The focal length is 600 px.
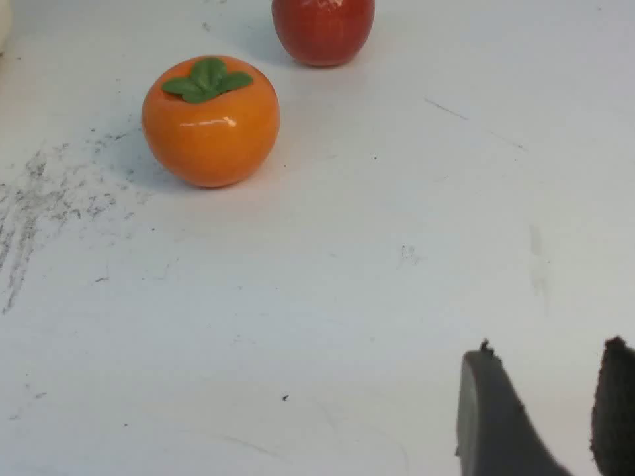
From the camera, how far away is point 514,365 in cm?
25.9

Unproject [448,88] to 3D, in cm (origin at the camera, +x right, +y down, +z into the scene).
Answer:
(9.6, -10.9, 44.4)

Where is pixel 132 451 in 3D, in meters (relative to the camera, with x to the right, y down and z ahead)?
(-0.074, 0.086, 0.239)

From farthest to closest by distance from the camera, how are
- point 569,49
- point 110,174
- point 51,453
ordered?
point 569,49 → point 110,174 → point 51,453

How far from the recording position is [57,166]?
400 millimetres

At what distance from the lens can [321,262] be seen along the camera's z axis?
31.5 centimetres

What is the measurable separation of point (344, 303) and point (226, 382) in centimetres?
6.9

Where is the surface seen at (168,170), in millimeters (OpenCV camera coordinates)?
(-88, -40, 356)

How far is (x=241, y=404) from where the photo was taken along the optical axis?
0.829ft

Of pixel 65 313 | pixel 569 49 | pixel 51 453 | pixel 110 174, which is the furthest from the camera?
pixel 569 49

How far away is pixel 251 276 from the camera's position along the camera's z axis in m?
0.31

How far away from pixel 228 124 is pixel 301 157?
70 millimetres

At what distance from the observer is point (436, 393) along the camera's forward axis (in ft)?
0.82

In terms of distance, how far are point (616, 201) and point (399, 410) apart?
18.4 centimetres

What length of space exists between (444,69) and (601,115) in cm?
12.2

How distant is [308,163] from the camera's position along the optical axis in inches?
15.16

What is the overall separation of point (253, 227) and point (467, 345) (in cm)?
13.7

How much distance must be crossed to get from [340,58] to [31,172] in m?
0.24

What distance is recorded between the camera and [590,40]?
0.49m

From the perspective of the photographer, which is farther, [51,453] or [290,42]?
[290,42]

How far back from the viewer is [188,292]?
0.30 meters

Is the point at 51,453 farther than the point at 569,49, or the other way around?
the point at 569,49
